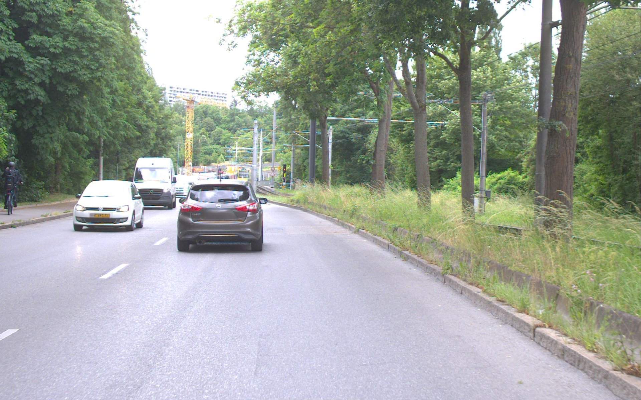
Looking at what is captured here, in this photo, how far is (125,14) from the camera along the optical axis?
2472 inches

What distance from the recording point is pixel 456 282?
53.2 ft

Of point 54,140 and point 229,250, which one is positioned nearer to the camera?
point 229,250

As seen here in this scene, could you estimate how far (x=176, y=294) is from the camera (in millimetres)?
14890

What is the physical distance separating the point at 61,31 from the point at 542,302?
1626 inches

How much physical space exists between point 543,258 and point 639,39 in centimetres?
3839

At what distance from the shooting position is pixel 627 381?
26.2 feet

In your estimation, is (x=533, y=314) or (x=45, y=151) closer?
(x=533, y=314)

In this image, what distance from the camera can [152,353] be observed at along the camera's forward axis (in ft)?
32.9

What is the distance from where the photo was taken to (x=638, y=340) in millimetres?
9273

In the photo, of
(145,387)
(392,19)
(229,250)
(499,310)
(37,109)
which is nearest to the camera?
(145,387)

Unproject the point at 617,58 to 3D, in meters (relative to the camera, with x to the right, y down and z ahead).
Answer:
(12.80, -5.86, 48.94)

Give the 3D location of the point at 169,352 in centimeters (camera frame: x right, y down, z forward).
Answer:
(-131, 136, 1003)

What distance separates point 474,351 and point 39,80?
40852 mm

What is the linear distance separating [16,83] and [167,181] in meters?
10.5

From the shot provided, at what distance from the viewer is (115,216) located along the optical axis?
3251cm

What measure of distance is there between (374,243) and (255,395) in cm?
1857

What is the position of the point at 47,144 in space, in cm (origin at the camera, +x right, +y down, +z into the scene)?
(-1255, -239, 5306)

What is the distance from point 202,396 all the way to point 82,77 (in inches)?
1720

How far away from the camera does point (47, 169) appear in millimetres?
56026

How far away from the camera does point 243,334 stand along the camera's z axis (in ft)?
36.4

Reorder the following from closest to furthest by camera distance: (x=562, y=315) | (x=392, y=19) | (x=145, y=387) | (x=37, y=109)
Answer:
(x=145, y=387)
(x=562, y=315)
(x=392, y=19)
(x=37, y=109)

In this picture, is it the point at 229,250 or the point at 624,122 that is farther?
the point at 624,122
